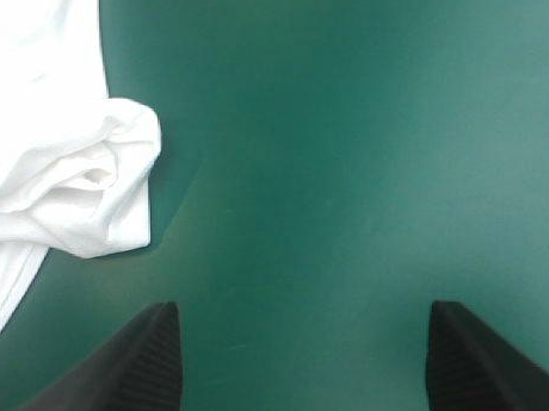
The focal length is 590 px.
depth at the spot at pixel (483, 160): 10.6 in
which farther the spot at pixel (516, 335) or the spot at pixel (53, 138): the spot at pixel (53, 138)
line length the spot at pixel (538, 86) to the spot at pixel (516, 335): 4.4 in
